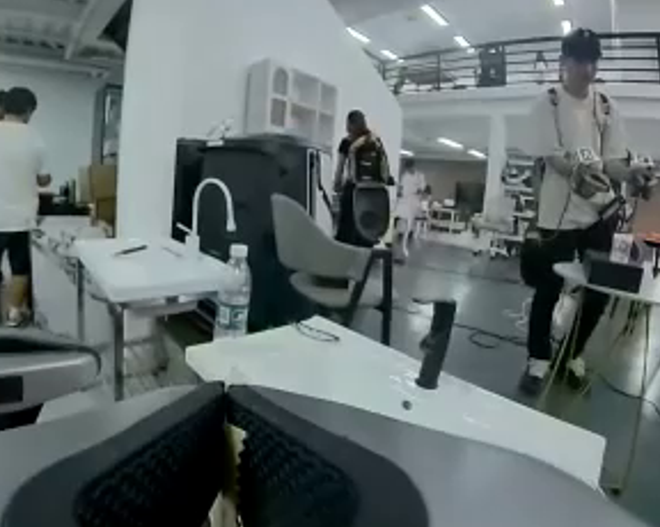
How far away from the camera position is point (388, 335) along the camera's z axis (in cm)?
138.6

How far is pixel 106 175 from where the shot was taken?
208.6 cm

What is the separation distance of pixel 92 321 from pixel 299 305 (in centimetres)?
116.0

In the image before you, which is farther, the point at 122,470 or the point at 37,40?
the point at 37,40

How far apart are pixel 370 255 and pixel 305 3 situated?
3121mm

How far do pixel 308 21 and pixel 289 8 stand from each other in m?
0.271

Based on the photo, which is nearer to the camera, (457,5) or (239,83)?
(239,83)

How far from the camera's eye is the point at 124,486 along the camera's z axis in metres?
0.064

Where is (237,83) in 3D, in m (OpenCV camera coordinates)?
(-0.708, -1.483, 2.541)

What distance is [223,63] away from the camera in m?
2.373

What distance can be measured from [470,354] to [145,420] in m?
2.174

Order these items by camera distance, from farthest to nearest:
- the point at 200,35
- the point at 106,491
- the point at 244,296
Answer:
1. the point at 200,35
2. the point at 244,296
3. the point at 106,491

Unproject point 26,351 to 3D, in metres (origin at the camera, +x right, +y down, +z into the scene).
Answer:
(-0.226, 0.078, 0.200)

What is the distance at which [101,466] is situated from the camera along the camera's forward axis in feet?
0.193

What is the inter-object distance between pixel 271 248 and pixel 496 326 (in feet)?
5.892

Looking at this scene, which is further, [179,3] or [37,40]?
[37,40]

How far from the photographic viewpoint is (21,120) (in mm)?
1496

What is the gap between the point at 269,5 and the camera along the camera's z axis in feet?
8.520

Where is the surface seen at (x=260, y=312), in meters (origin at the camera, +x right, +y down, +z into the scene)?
(-0.327, 0.242, 1.654)

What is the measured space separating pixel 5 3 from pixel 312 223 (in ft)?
11.710

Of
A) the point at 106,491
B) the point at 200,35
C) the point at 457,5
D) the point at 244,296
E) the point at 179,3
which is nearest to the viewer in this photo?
the point at 106,491

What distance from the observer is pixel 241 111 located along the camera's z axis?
8.689ft

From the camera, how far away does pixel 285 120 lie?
2.828 metres
